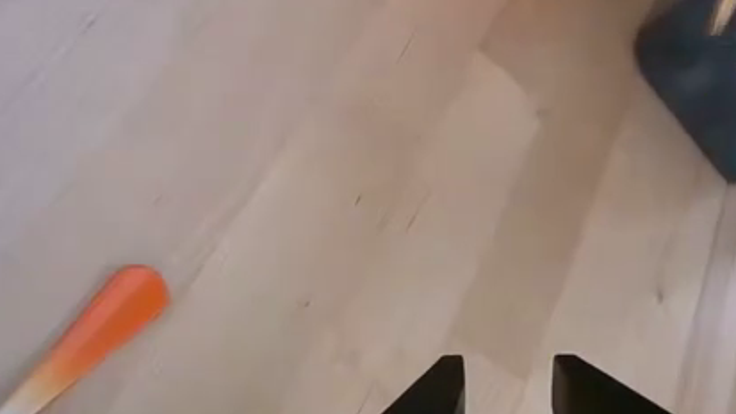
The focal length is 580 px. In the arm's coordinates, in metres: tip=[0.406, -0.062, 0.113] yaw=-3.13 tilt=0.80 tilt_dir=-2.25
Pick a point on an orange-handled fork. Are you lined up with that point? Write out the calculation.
Orange-handled fork: pixel (47, 379)
Going straight down, the gripper lands at: (300, 396)
Offset right in the picture ≈ -0.075 m
Offset up in the picture ≈ 0.003 m
Picture right, in the arm's axes = (cos(yaw), sin(yaw)) = (cos(-3.13), sin(-3.13)) = (-1.000, -0.012)
Picture up, in the arm's axes = (-sin(yaw), cos(yaw)) = (0.012, -1.000)
Move = offset right × picture right + offset up × picture up = -0.075 × (-1.000, -0.012) + 0.003 × (0.012, -1.000) = (0.075, -0.002) m
Goal = tip + move = (0.406, -0.062) + (0.075, -0.002) = (0.481, -0.064) m
Distance to move = √(0.075² + (-0.002)²) = 0.075 m
Lined up (within 0.02 m)? 0.075 ≥ 0.02, so no
